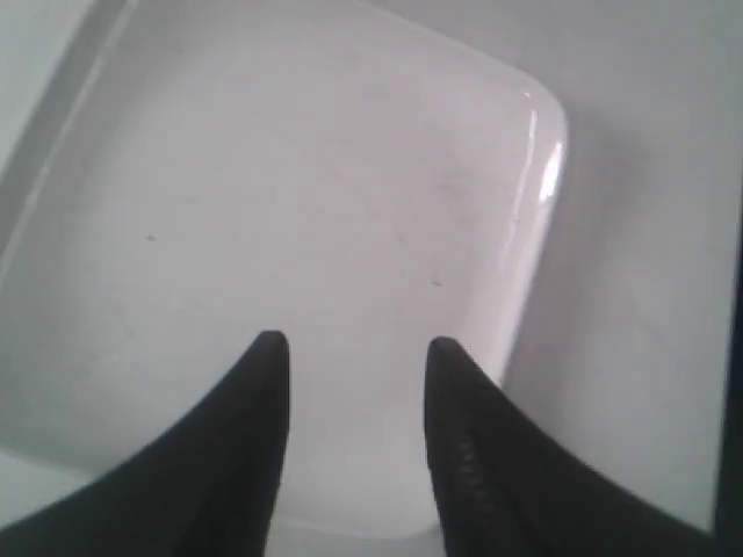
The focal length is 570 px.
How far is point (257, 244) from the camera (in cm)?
27.9
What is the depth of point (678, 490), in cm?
30.1
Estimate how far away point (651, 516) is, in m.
0.061
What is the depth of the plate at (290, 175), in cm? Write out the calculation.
Physical span ≈ 23.9 cm
Opposite edges: (42, 183), (515, 325)
Span in pixels = √((515 − 42)² + (325 − 183)²) = 494 px
Depth = focal length × physical span / span in pixels = 570 × 23.9 / 494 = 27.6 cm
